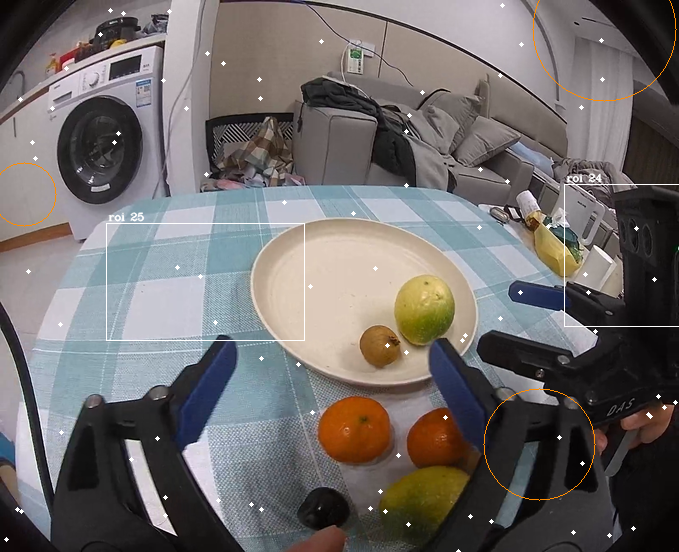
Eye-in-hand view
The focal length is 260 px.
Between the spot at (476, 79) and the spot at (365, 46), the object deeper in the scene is the spot at (476, 79).
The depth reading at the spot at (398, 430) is 141mm.
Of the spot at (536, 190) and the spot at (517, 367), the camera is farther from the spot at (536, 190).
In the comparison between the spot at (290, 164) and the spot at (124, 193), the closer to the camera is the spot at (124, 193).
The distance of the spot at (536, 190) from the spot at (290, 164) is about 1505mm.
